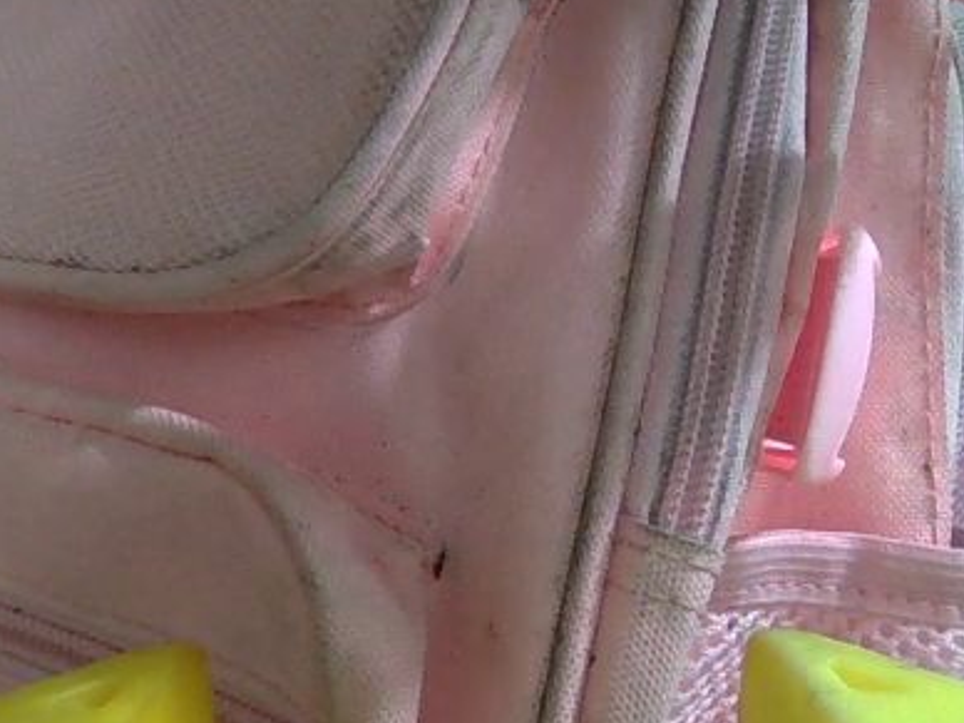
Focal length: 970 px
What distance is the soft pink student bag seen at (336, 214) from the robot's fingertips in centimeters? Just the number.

6.0

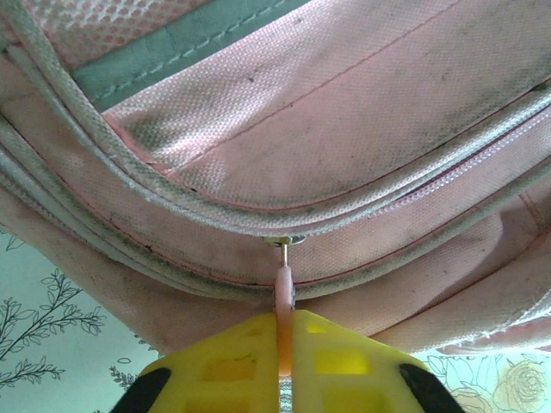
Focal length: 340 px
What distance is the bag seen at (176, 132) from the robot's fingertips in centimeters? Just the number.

6.2

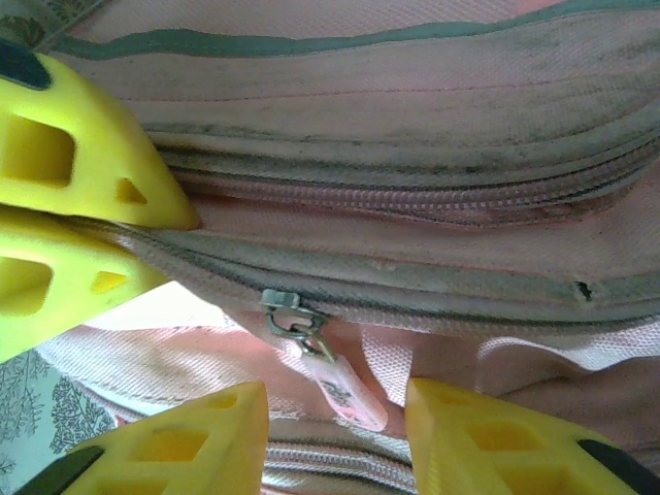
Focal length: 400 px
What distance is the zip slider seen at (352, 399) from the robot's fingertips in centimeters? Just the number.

0.3

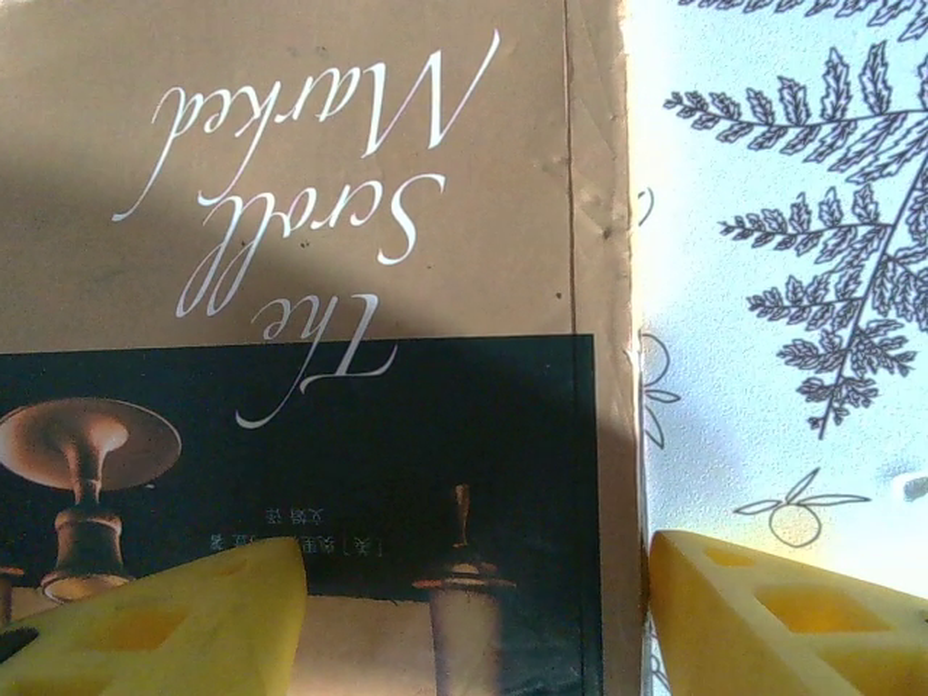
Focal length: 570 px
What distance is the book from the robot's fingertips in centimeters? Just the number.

5.9

